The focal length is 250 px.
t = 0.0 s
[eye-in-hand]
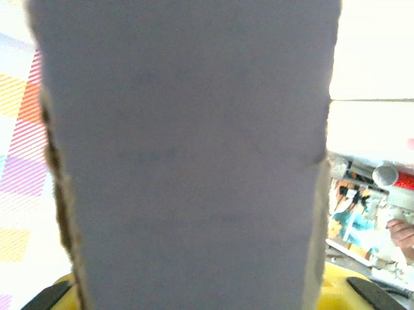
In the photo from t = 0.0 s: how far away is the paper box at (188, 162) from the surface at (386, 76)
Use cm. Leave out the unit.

19.5

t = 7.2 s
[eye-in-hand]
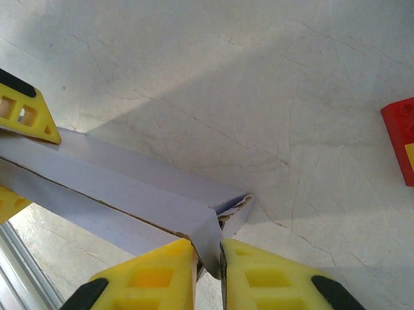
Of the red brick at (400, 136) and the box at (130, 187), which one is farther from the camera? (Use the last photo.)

red brick

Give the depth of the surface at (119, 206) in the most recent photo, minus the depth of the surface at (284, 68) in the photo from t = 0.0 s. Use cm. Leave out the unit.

4.4

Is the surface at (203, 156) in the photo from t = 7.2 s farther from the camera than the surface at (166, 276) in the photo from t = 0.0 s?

Yes.

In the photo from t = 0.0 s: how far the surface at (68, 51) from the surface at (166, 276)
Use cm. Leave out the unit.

4.7

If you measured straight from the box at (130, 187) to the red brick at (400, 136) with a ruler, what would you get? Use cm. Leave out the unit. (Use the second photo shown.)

19.2

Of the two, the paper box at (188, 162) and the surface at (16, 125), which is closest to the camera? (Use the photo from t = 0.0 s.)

paper box at (188, 162)

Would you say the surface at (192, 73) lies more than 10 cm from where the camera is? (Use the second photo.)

Yes.

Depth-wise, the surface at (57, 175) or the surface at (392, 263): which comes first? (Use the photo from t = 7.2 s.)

surface at (57, 175)

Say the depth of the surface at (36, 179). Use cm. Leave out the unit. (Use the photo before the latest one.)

61.4

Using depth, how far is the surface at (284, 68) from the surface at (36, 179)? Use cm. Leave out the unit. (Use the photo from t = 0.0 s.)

71.1

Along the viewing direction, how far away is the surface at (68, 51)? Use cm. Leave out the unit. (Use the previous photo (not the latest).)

4.4

